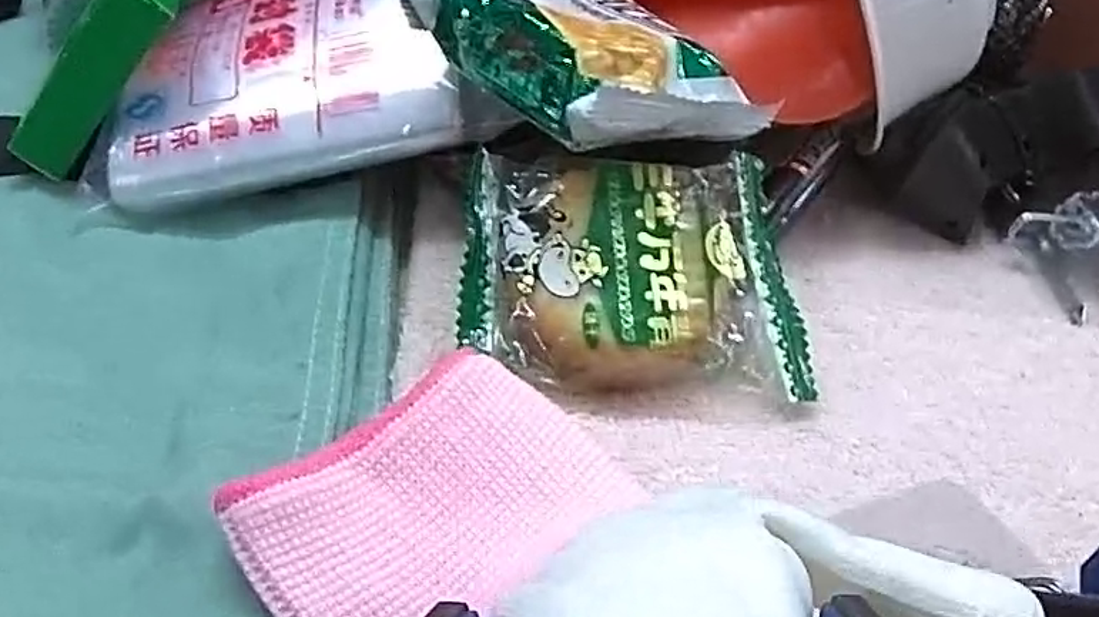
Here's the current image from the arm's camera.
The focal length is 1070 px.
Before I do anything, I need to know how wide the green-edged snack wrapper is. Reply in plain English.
I'd put it at 0.054m.
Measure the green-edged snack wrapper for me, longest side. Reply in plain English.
It's about 0.080m long.
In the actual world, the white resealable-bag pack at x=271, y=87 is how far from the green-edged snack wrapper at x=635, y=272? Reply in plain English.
They're about 0.117m apart.
